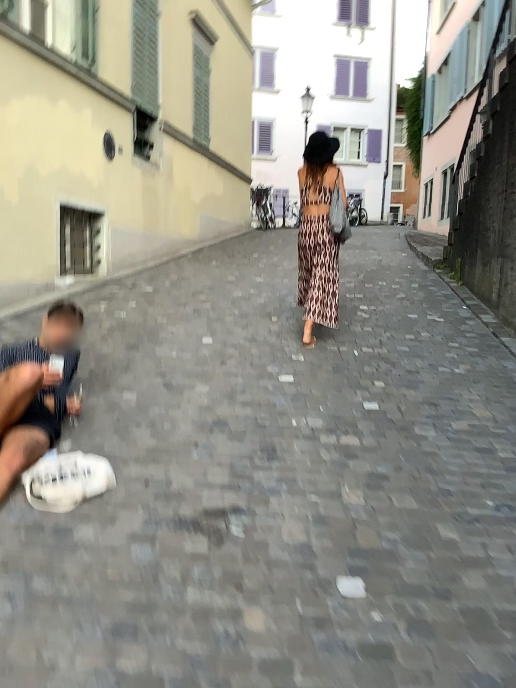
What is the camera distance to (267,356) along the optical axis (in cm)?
463

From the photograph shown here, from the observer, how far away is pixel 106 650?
1.82m

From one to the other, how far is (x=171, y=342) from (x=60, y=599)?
9.28 feet

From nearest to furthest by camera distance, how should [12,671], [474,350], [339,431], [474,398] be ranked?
[12,671]
[339,431]
[474,398]
[474,350]

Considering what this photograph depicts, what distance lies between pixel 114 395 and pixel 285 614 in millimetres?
2179

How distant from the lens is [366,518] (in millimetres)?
2609

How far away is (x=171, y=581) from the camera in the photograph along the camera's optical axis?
2129 millimetres

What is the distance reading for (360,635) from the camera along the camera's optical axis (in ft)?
6.37

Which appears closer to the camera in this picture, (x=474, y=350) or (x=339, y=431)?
(x=339, y=431)

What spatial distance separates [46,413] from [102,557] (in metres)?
0.85

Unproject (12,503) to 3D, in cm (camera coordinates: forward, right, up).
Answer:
(260, -100, -65)

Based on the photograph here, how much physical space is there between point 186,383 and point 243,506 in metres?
1.59

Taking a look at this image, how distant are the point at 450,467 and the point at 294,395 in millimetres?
1159

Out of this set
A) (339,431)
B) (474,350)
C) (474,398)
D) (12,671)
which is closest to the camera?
(12,671)

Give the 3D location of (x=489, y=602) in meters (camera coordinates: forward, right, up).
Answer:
(2.15, 0.77, -0.86)

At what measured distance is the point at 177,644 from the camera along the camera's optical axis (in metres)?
1.85

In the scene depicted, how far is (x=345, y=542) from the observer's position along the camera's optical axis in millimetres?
2424

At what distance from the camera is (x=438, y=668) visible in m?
1.84

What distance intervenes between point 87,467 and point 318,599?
118 centimetres

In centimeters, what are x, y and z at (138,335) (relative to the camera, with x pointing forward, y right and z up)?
(478, -90, 6)

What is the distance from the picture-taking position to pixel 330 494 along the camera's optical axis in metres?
2.77
